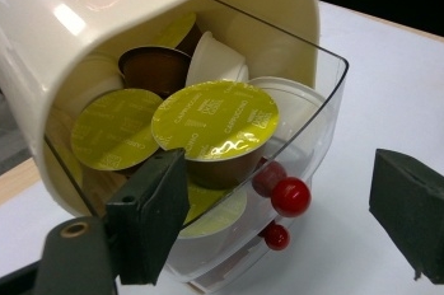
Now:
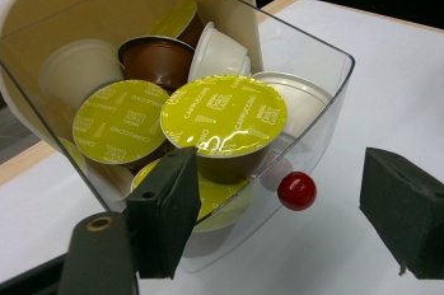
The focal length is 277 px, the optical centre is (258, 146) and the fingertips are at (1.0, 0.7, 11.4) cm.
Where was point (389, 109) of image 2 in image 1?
[422, 136]
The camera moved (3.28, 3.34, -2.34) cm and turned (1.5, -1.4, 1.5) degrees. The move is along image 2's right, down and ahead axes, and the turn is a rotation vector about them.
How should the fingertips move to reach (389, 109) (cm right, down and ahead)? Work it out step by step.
Same point in image 1: (422, 136)
Lens distortion: small
Without the rotation = (422, 136) rotated by (-1.5, 1.4, -1.5) degrees = (431, 139)
Parallax in x = 431 - 389 = 42 px
Pixels from centre = 431 - 258 = 173 px
Depth = (focal length * move right - pixels from centre * move ahead) / parallax = (277 * 3.28 - 173 * (-2.34)) / 42 = (908.56 - (-404.82)) / 42 = 1313.38 / 42 = 31.3 cm
Right of the camera ≈ 14.9 cm
Down from the camera ≈ -4.1 cm
From the fingertips = (right, down, depth) - fingertips = (14.9, -4.1, 31.3) - (1.0, 0.7, 11.4) = (13.9, -4.8, 19.9) cm
Is that point where the fingertips would close? no
